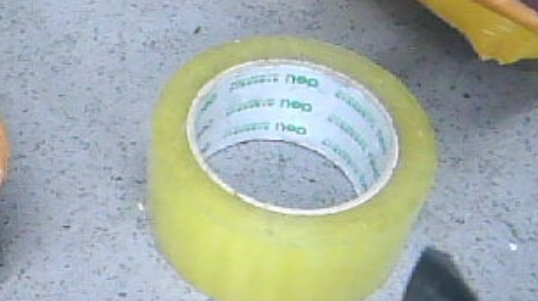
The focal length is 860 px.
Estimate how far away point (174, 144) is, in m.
0.325
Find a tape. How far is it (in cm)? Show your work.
Position in the image: (265, 258)
Opposite edges: (149, 176), (433, 176)
Span in pixels = 433 − 149 = 284 px
Real span ≈ 10.6 cm
Distance from the camera = focal length × real span ÷ span in pixels = 860 × 10.6 ÷ 284 = 32.1 cm
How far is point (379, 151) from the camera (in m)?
0.348
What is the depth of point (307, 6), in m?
0.456
